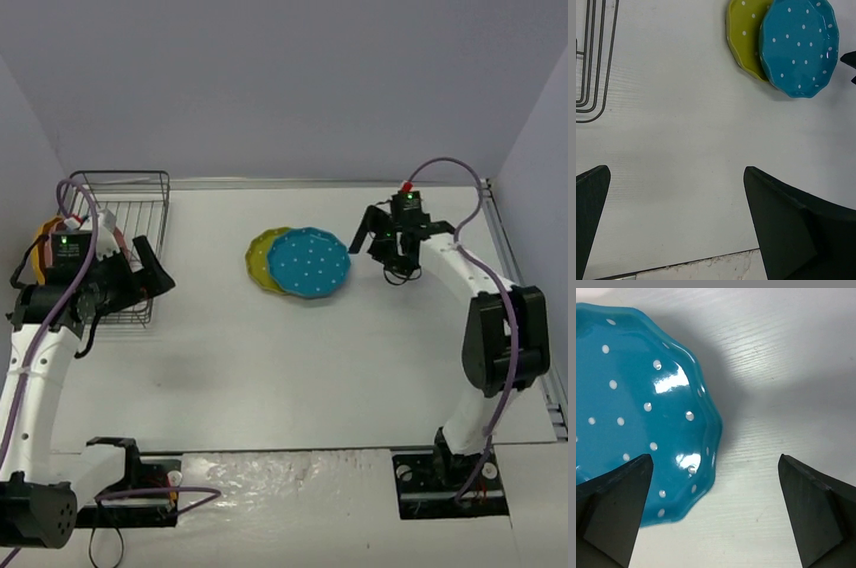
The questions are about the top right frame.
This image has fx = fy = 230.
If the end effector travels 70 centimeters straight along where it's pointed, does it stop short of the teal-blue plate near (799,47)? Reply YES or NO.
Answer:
NO
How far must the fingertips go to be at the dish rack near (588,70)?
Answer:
About 24.2 centimeters straight-line.
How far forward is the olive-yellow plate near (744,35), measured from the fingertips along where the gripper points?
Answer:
About 31.7 centimeters.
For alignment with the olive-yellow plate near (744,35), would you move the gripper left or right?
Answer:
The olive-yellow plate near (744,35)? right.
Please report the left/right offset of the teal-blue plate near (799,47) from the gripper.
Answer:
About 22.0 centimeters to the right.
